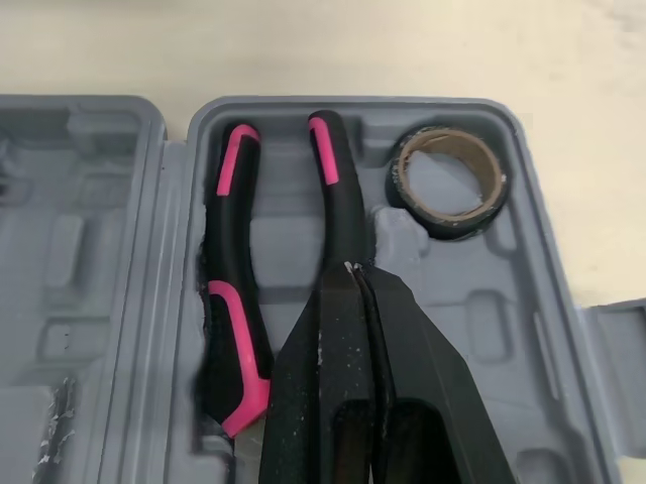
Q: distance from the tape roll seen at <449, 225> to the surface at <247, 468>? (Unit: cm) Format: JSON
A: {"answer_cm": 9.5}
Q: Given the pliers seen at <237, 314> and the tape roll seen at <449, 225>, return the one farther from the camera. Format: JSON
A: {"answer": "tape roll"}
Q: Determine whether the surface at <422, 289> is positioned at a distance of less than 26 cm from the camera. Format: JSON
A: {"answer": true}
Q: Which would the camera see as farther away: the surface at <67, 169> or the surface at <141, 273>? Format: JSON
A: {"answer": "surface at <67, 169>"}
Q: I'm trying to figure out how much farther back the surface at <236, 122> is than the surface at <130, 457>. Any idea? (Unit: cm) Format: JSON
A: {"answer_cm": 4.3}
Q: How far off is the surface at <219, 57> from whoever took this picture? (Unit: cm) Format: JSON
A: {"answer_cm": 16.8}
